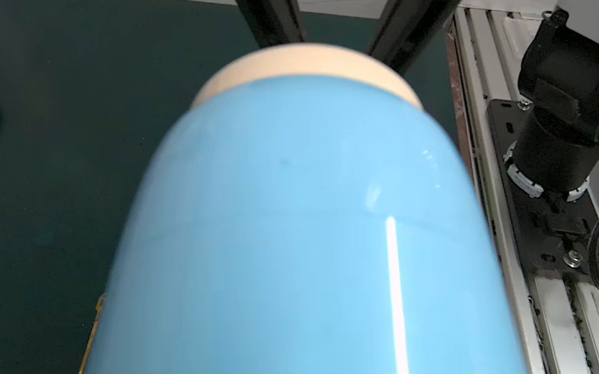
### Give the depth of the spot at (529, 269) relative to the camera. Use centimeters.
33.7 centimeters

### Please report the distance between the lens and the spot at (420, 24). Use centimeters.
11.1 centimeters

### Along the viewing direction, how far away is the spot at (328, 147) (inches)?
2.5 inches

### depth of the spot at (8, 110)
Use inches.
17.6 inches

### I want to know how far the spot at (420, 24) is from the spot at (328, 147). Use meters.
0.064 meters

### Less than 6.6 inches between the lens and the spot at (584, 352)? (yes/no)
no

